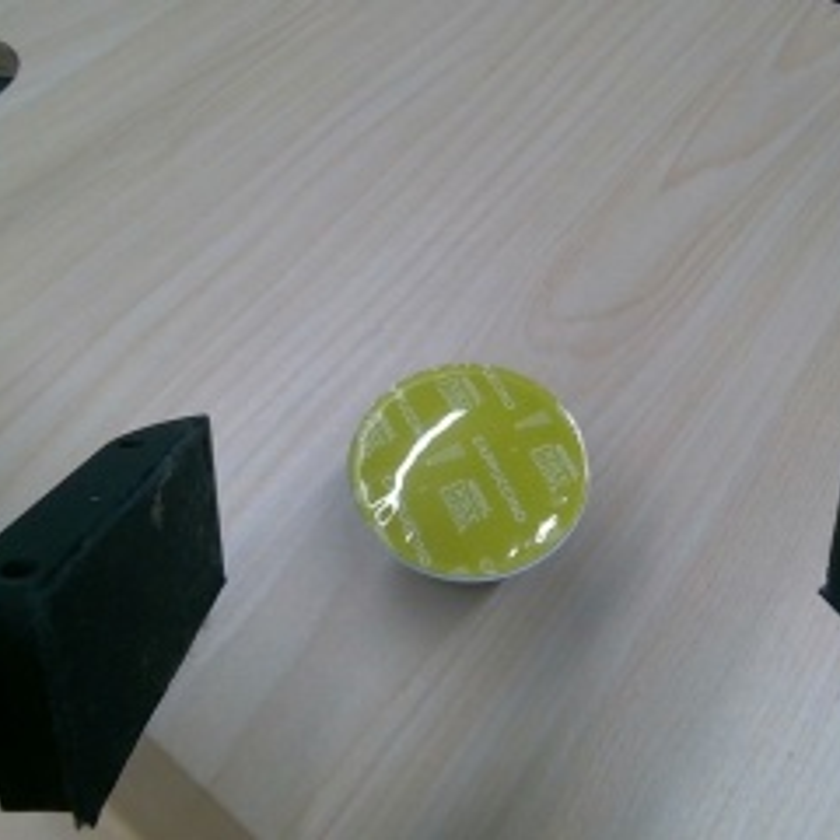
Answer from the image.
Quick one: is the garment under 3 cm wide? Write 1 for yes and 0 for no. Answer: no garment visible
